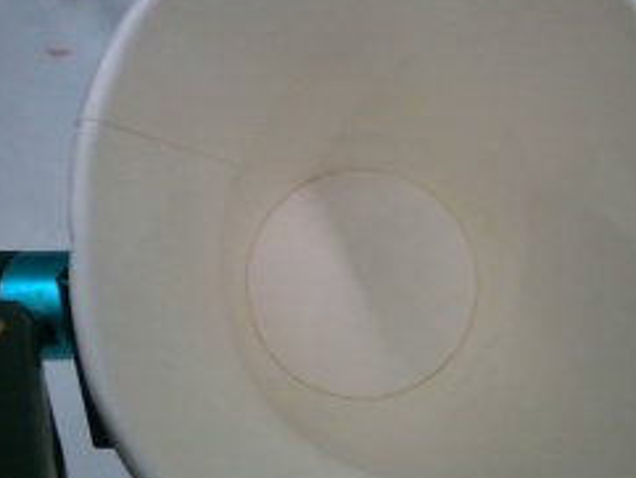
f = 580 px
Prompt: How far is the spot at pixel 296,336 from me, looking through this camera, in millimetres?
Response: 109 millimetres.

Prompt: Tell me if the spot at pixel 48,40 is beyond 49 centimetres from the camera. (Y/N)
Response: N.

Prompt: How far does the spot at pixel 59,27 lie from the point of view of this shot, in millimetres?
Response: 294 millimetres.

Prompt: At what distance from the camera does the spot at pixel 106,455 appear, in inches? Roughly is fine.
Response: 7 inches.

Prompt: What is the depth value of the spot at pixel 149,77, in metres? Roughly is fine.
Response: 0.08 metres.

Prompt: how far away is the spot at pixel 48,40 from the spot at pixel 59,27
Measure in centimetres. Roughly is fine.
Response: 1 centimetre.

